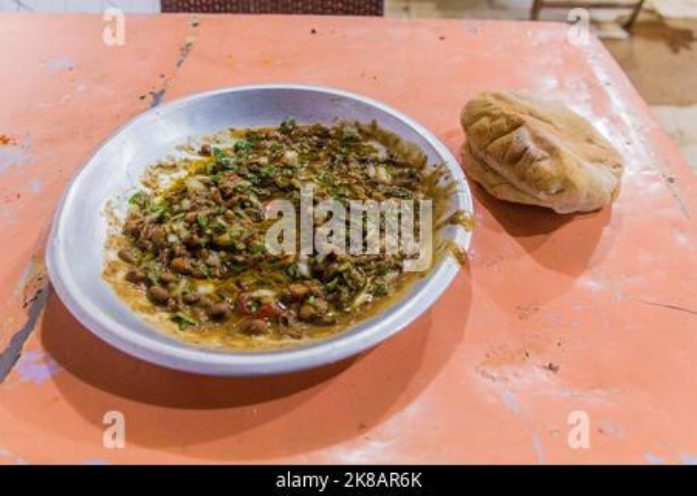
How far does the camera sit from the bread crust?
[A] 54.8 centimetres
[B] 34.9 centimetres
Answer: A
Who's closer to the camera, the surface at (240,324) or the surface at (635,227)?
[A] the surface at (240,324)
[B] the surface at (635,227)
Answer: A
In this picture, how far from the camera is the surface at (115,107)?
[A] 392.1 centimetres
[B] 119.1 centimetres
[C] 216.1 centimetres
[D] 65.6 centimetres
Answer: D
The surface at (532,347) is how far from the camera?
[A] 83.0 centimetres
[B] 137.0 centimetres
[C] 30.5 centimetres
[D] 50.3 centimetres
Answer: D
